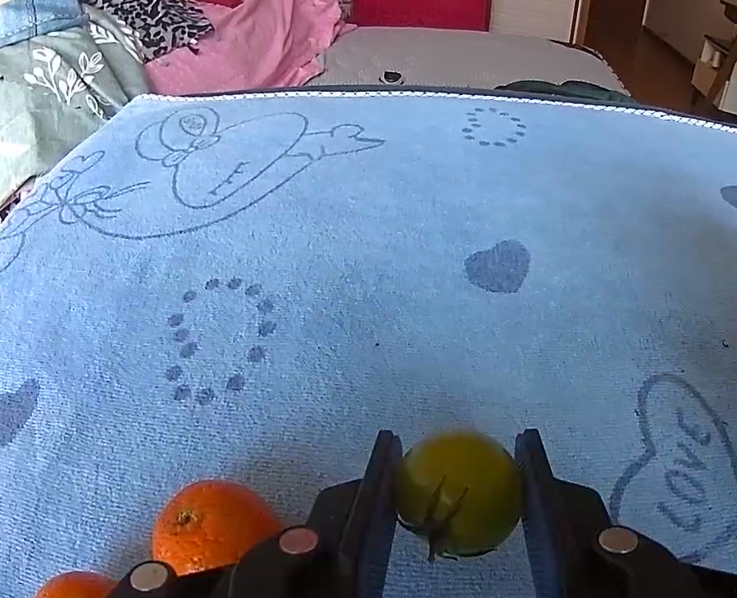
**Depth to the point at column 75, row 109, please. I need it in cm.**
70.1 centimetres

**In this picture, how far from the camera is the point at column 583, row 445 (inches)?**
6.3 inches

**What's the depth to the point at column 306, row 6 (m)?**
1.665 metres

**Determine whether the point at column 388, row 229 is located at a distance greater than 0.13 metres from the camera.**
yes

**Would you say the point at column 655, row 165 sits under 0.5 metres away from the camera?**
yes

